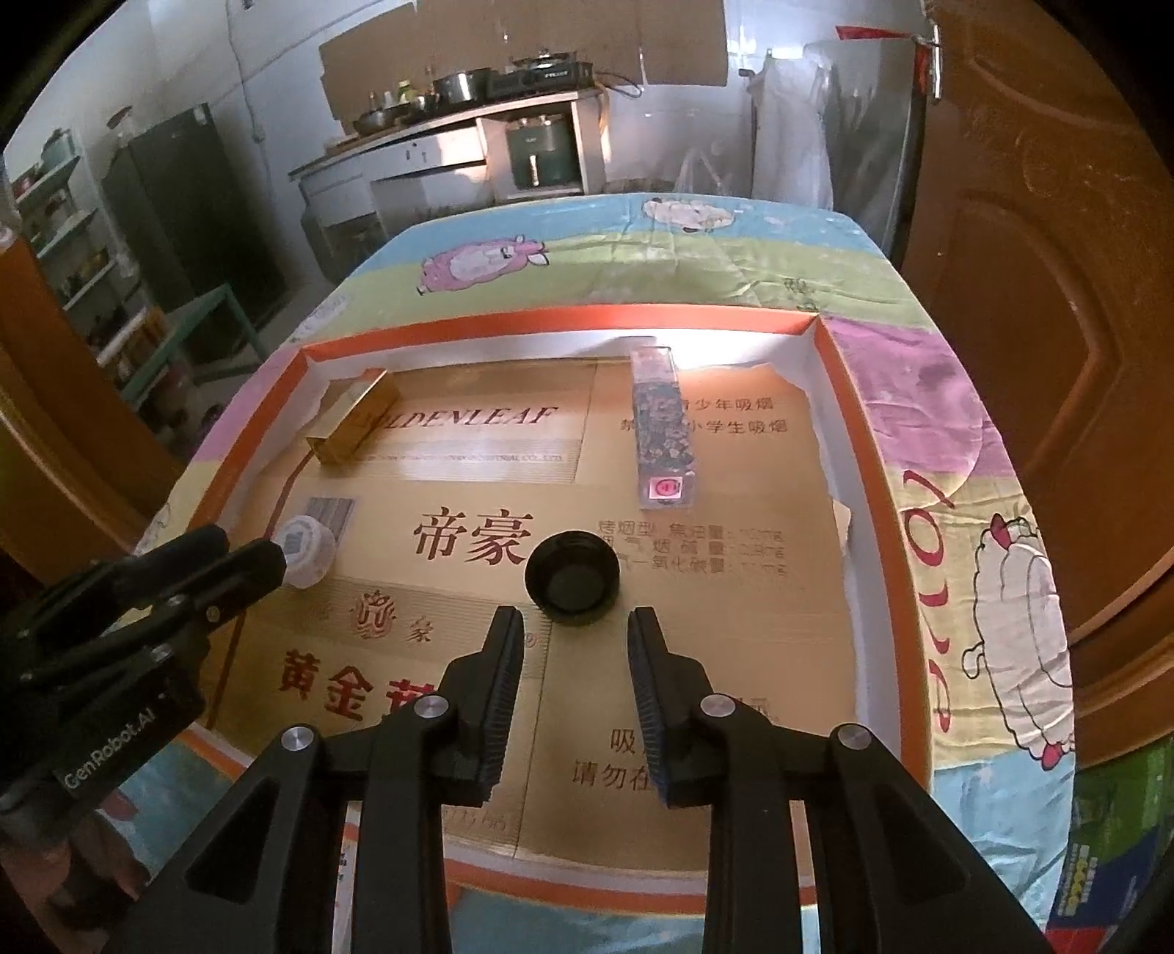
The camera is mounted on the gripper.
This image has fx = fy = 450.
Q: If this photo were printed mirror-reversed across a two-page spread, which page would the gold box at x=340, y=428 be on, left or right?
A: right
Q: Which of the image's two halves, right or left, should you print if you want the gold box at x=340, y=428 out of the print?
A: right
